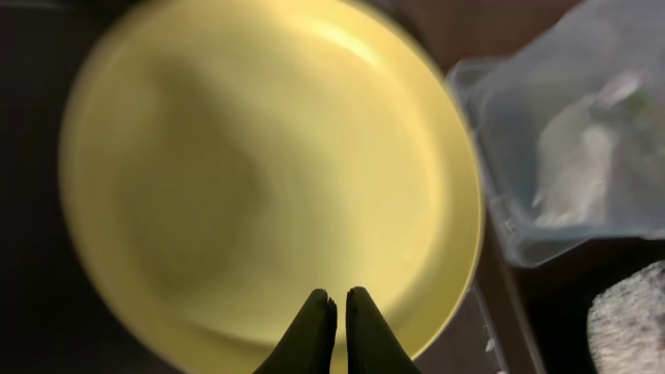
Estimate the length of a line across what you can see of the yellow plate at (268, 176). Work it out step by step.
True size ≈ 18.9 cm
Edge pixels: (61, 186), (478, 186)
Apparent size = 478 − 61 = 417 px
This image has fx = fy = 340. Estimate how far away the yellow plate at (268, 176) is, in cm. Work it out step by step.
Depth = focal length × true size / apparent size = 340 × 18.9 / 417 = 15.4 cm
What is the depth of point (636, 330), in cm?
24.7
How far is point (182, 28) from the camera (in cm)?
14.0
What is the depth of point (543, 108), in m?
0.248
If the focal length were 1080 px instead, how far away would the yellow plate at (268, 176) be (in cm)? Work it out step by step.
Depth = focal length × true size / apparent size = 1080 × 18.9 / 417 = 48.9 cm
